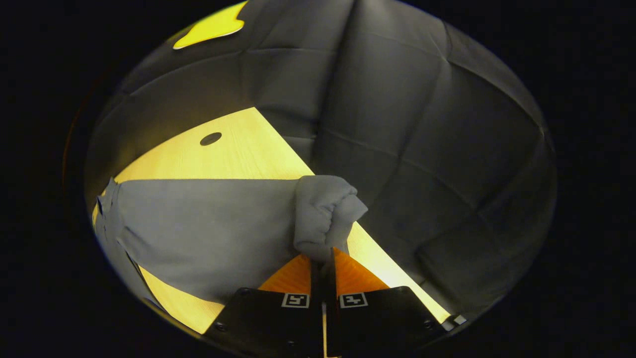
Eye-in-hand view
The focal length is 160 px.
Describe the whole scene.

A gripper with two fingers reaches toward a bunched part of a grey cloth lying on a pale yellow wooden table. Dark, creased material surrounds the table, and there is a yellow shape near the top of the view.

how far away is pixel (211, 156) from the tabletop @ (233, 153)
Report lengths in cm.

roughly 5.2 cm

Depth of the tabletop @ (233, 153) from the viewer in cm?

roughly 27.1 cm

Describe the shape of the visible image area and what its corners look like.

A rounded fisheye view with black corners

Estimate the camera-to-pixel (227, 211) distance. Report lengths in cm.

roughly 17.2 cm

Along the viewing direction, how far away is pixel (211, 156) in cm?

roughly 26.3 cm

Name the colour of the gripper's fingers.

Orange

